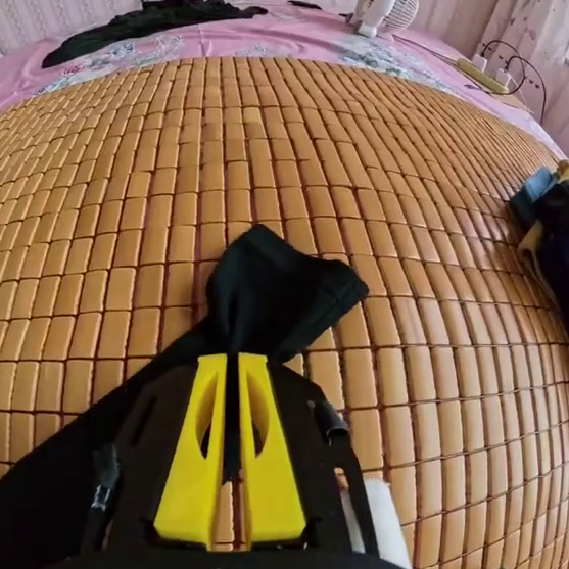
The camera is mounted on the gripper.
Is pixel x=295, y=182 set back farther from the camera than pixel x=429, y=504?
[A] No [B] Yes
B
Could you check which is nearer to the camera, pixel x=166, y=164 or pixel x=276, y=253?
[A] pixel x=276, y=253 [B] pixel x=166, y=164
A
Pixel x=429, y=504 from pixel x=33, y=322, distance?
[A] 317 millimeters [B] 611 millimeters [C] 2280 millimeters [D] 1181 millimeters
A
Distance, pixel x=276, y=253 to pixel x=57, y=169?
[A] 121 millimeters [B] 182 millimeters [C] 275 millimeters
C
